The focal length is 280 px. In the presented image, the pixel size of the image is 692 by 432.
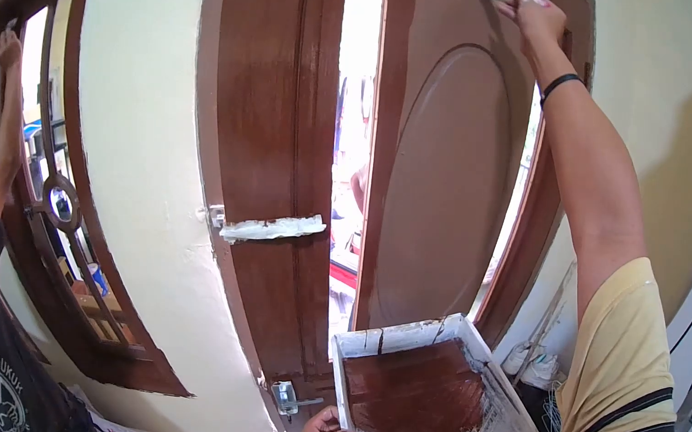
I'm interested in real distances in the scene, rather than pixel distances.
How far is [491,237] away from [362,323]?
1.134ft

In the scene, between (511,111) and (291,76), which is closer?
(291,76)

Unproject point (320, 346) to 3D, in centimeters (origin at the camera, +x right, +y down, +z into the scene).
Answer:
(-6.0, 29.9, 59.6)

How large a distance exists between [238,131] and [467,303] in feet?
2.153

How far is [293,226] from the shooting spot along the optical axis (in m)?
0.411

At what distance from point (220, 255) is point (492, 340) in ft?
2.993

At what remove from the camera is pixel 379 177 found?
434 mm

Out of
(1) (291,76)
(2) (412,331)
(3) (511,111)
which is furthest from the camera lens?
(2) (412,331)

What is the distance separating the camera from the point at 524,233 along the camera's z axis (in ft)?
2.013

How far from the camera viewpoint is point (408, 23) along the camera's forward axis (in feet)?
1.061

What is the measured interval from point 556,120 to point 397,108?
22.8cm

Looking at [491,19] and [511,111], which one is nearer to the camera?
[491,19]

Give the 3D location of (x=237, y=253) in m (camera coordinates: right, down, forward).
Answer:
(-0.170, 0.059, 0.415)

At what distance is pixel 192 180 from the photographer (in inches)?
15.62

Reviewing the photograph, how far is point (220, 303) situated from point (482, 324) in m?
0.750

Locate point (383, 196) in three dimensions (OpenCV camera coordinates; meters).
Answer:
(0.061, -0.032, 0.455)

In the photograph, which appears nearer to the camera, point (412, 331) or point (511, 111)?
point (511, 111)

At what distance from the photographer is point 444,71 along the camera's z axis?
0.376m

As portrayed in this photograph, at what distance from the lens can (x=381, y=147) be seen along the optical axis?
0.410 m

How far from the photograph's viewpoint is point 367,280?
52.8cm

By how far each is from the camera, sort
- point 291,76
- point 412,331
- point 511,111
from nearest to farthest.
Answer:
point 291,76, point 511,111, point 412,331

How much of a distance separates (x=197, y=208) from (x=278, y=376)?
0.434 m

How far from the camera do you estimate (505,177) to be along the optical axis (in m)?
0.506
